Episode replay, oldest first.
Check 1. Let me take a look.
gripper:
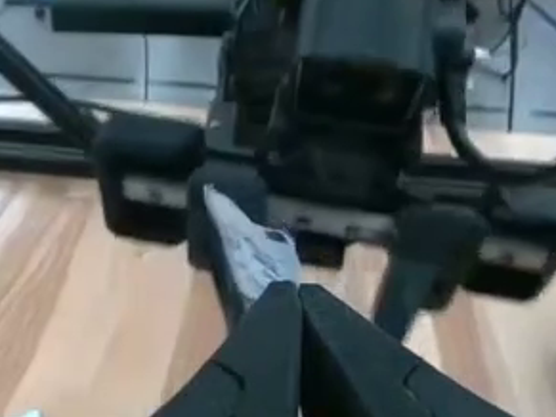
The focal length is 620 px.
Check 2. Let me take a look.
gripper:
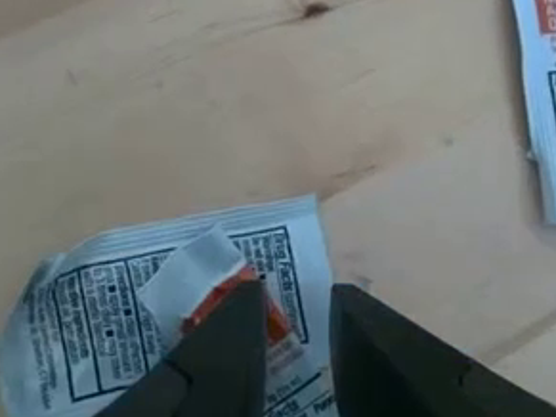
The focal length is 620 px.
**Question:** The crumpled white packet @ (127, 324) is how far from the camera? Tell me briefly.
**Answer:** 102 mm from the camera.

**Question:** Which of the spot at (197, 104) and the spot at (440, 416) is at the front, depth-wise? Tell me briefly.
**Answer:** It looks like the spot at (440, 416) is nearer.

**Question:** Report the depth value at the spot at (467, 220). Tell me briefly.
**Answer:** 123 mm, roughly.

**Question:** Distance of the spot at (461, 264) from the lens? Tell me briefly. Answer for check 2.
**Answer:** Approximately 122 mm.

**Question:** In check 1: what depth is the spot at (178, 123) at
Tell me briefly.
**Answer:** The spot at (178, 123) sits about 241 mm away.

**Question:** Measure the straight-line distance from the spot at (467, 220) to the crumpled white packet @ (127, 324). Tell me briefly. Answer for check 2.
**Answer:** approx 67 mm

